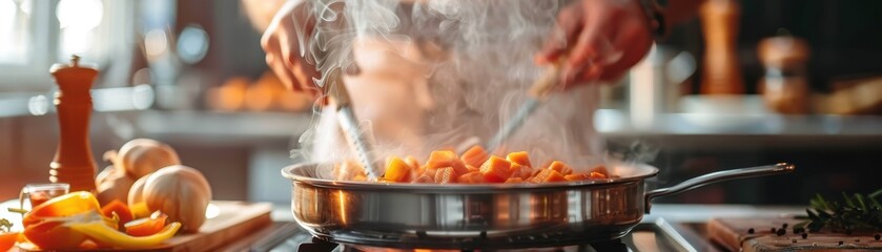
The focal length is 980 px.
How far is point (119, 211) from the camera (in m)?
1.170
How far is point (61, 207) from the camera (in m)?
1.016
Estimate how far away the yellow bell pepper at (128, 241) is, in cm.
102.0
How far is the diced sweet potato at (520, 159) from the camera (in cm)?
104.9
